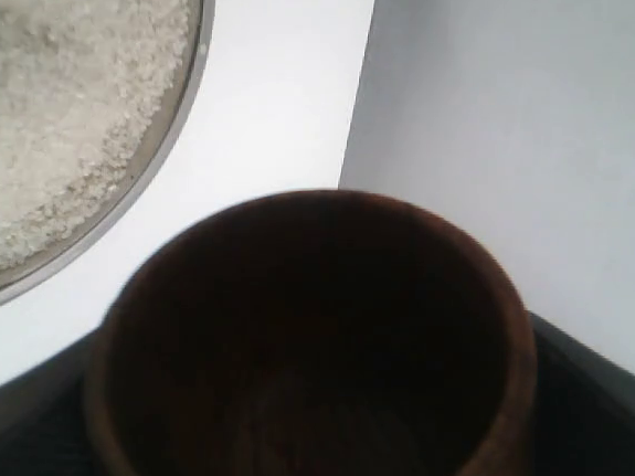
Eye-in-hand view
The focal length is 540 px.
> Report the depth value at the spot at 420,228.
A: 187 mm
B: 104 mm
B
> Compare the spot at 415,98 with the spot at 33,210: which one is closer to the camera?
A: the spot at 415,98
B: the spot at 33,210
B
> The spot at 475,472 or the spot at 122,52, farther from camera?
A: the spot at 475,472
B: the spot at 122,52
B
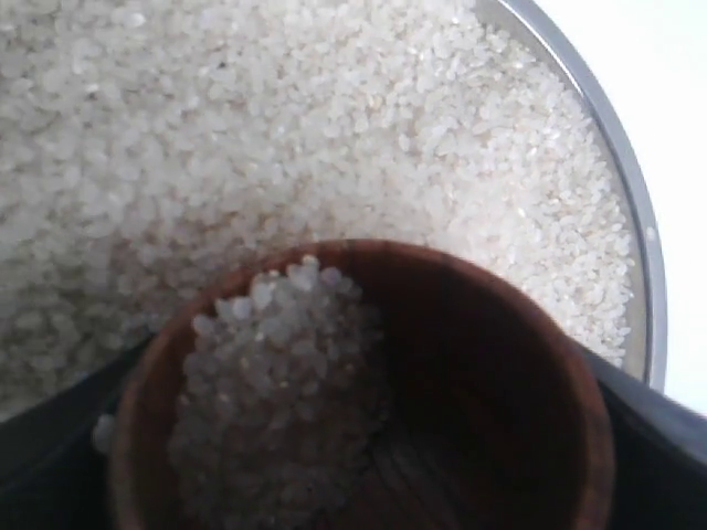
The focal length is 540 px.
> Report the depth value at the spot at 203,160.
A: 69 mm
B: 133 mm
B
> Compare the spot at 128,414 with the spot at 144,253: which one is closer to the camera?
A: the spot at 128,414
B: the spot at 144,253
A
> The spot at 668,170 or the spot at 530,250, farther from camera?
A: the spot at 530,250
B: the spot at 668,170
B
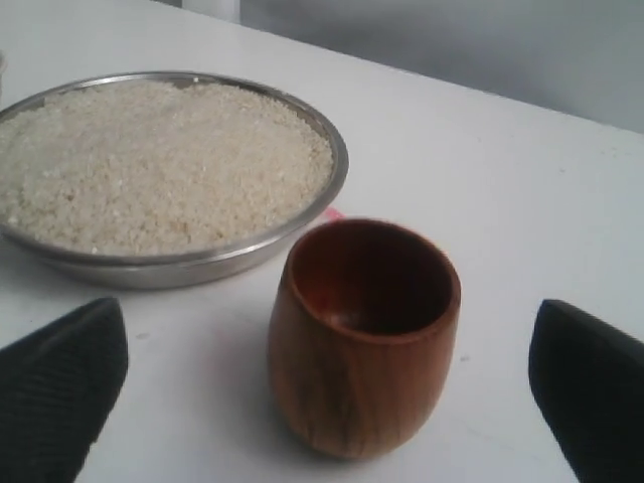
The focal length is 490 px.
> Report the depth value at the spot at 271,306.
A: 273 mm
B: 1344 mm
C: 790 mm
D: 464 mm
A
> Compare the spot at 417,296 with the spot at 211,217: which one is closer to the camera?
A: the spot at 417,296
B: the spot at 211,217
A
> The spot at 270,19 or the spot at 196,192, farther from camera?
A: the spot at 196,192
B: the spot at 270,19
B
